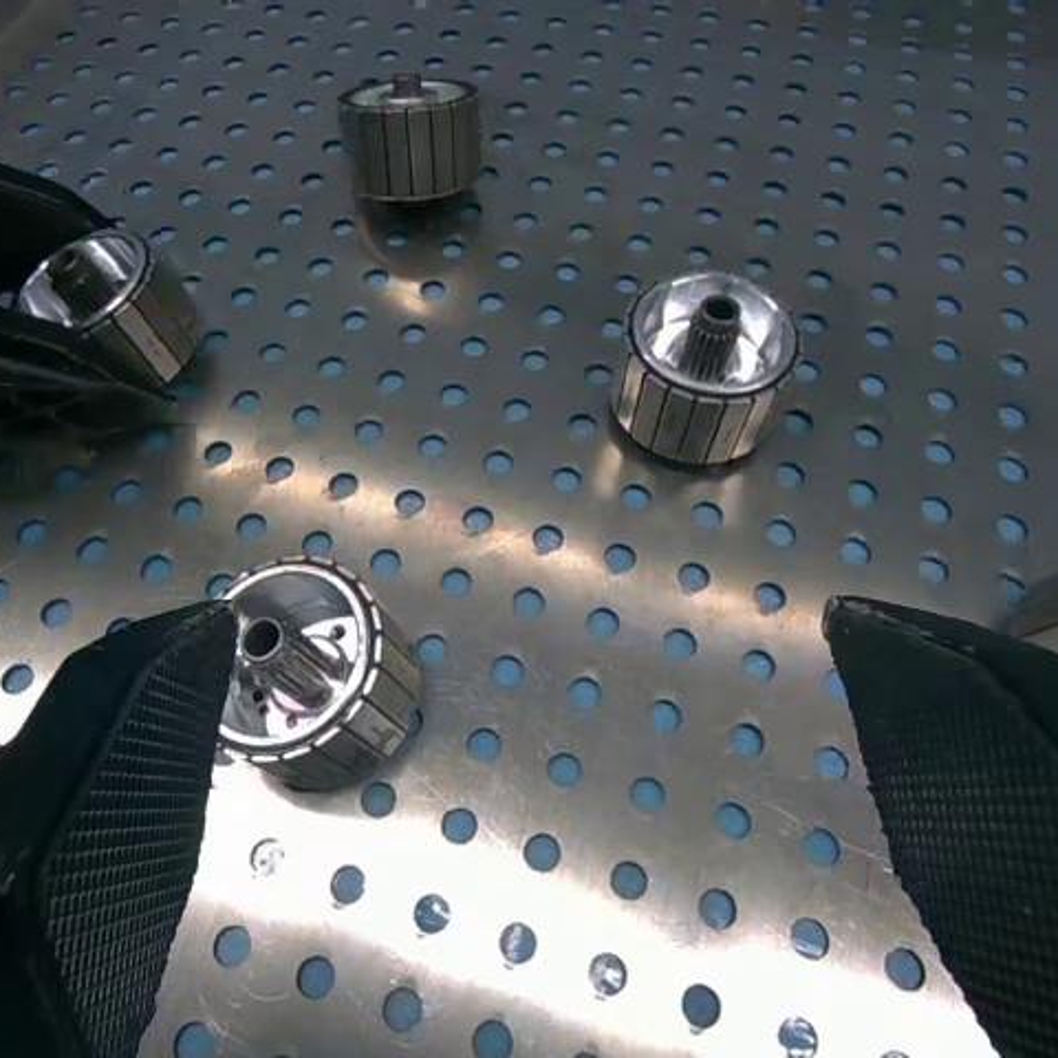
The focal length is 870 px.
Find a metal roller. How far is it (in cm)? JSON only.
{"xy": [715, 347], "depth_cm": 17.9}
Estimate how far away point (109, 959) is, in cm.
6.7
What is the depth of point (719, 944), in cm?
14.9
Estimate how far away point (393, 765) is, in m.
0.17
